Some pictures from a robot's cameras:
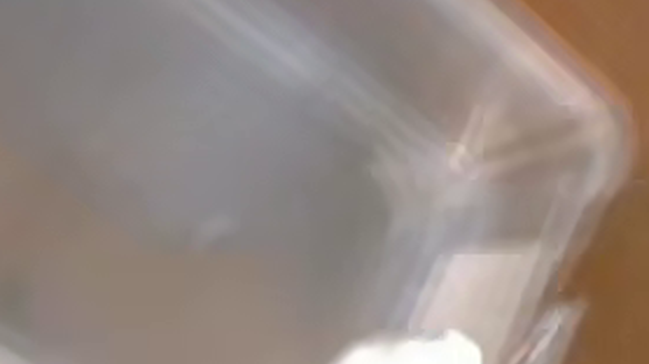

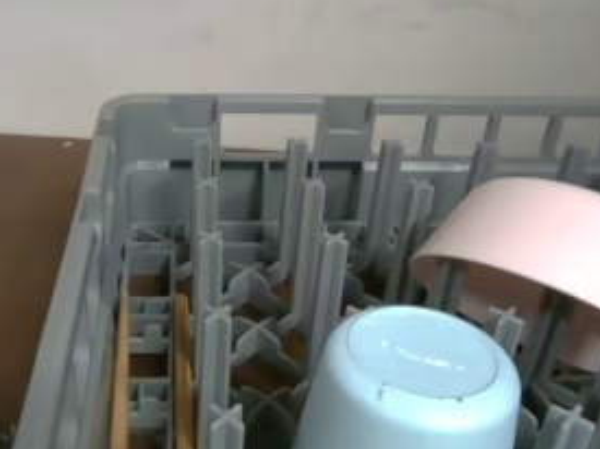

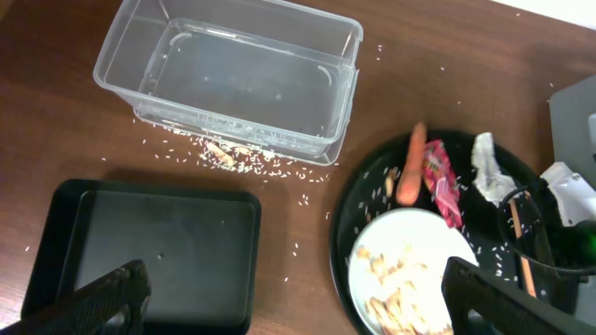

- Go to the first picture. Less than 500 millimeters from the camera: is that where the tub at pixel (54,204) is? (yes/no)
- yes
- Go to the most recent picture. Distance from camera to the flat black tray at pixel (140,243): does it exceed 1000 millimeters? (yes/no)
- no
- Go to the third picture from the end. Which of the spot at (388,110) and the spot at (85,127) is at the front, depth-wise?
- the spot at (85,127)
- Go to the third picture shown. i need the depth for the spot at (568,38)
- 569 millimeters
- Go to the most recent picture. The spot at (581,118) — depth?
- 470 millimeters
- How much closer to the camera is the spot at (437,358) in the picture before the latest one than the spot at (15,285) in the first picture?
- 58 millimeters
